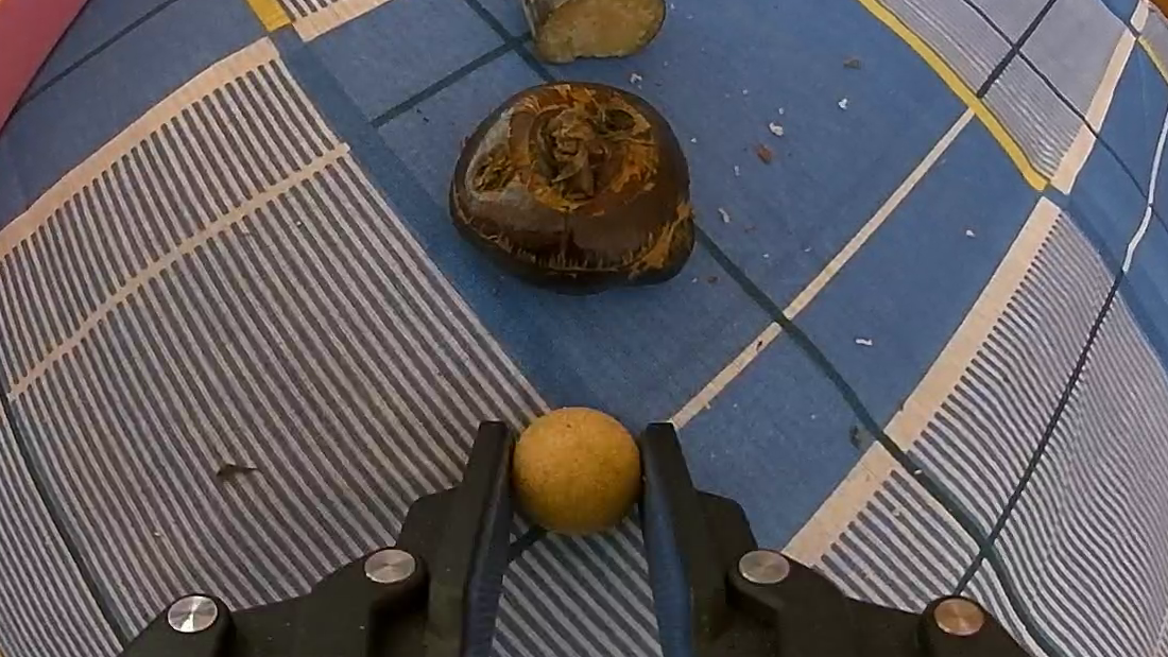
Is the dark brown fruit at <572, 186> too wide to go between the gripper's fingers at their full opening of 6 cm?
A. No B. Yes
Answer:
A.
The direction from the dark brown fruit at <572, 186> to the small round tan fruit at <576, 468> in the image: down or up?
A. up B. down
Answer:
B.
